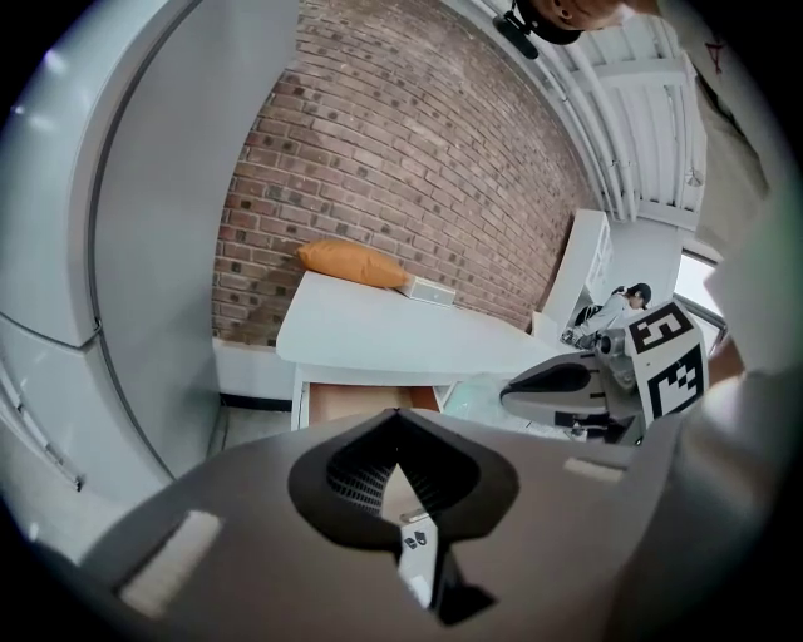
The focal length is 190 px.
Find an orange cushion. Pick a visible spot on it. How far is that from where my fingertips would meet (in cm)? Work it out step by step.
Where the fingertips would meet: at (412, 406), depth ≈ 11.0 cm
Orange cushion: at (335, 257), depth ≈ 56.5 cm
Ahead = object depth - fingertip depth = 56.5 - 11.0 = 45.5 cm
Right of the fingertips ≈ -20.7 cm
Down from the fingertips ≈ -24.8 cm
Total distance = sqrt(ahead^2 + right^2 + down^2) = sqrt(45.5^2 + (-20.7)^2 + (-24.8)^2) = 55.8 cm
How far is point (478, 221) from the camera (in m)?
0.92
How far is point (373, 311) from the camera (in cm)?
41.9
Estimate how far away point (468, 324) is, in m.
0.69
